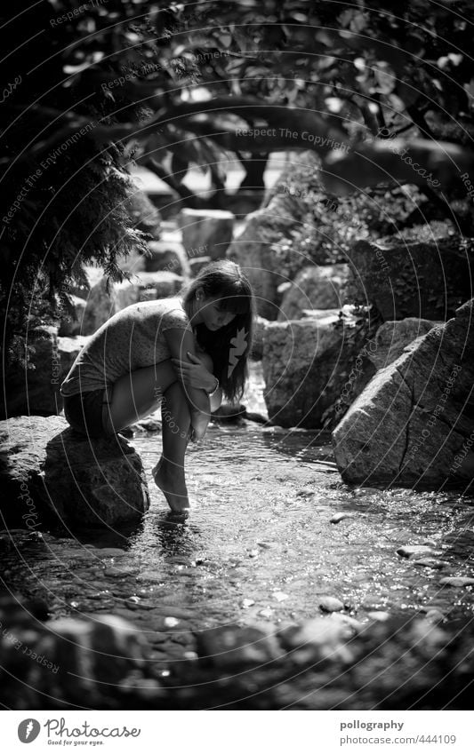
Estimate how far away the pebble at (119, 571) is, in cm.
354.9
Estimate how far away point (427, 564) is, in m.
3.64
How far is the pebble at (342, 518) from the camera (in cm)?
432.2
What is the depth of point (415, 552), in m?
3.79
